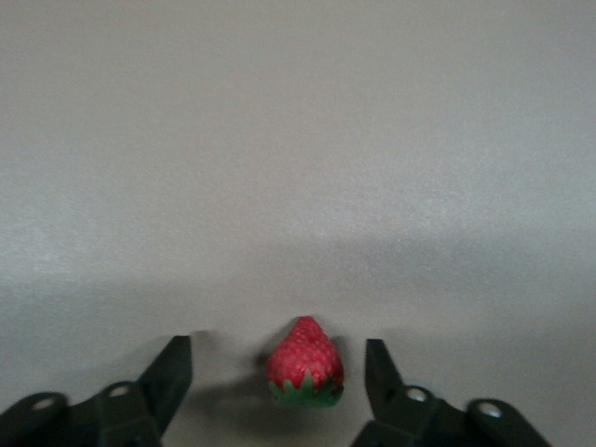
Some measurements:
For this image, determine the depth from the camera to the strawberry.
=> 13.8 cm.
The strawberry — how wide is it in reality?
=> 3.0 cm.
